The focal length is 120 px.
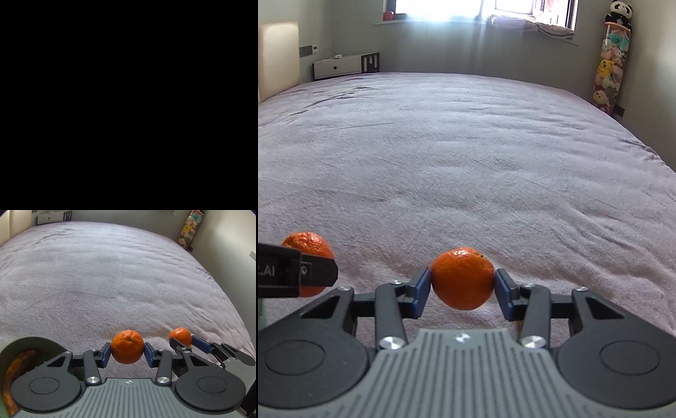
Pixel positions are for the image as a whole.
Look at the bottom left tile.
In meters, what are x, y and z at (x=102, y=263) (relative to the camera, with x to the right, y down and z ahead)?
(-0.107, -0.216, 0.443)

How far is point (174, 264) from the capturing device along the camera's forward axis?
63.9cm

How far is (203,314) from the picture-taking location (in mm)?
406

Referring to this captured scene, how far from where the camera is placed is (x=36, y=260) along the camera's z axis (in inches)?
14.84

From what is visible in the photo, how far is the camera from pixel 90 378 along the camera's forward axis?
6.1 cm

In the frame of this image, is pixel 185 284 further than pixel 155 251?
No

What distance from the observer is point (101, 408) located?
0.040 metres

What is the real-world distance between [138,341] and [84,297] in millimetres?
238

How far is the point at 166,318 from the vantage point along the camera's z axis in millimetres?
337

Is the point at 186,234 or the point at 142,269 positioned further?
the point at 186,234

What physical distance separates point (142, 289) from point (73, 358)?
33.9 centimetres

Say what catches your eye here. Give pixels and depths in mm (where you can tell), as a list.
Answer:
- orange mandarin [127, 346]: 133 mm
- green bowl [32, 343]: 150 mm
- pinkish bed cover [112, 282]: 382 mm
- browned banana [17, 363]

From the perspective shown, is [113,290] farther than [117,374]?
Yes

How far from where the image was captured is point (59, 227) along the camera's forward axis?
752 millimetres

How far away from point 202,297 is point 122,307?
406 mm

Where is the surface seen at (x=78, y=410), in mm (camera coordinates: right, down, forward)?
(-22, 41, 37)

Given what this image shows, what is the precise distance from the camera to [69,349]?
224 mm

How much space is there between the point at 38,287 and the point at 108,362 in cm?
32.1
